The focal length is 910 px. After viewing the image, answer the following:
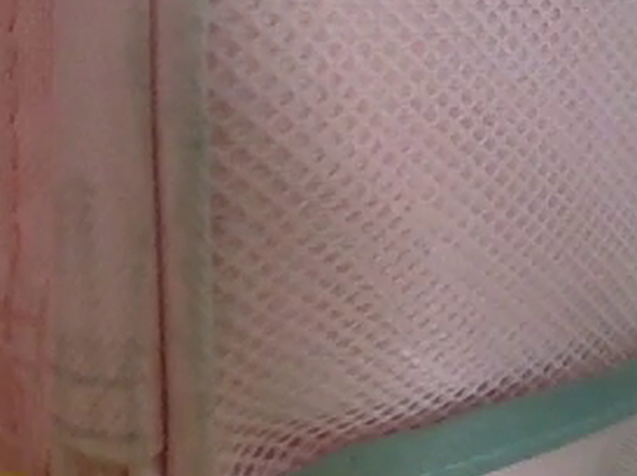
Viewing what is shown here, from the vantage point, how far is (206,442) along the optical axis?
95 mm

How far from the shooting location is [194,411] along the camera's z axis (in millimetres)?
93

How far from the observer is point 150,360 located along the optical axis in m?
0.09

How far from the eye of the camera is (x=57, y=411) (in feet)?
0.30
